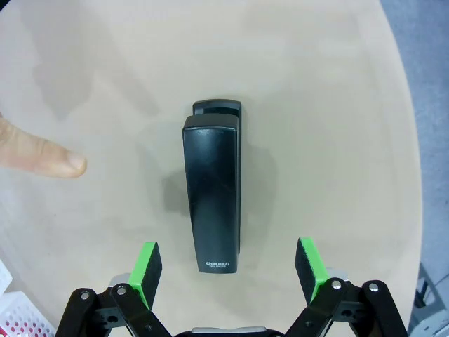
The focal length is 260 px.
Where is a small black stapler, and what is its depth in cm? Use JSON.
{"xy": [213, 193], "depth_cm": 13.7}
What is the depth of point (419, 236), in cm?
19.9
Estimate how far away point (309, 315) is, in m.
0.077
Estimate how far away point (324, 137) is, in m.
0.174
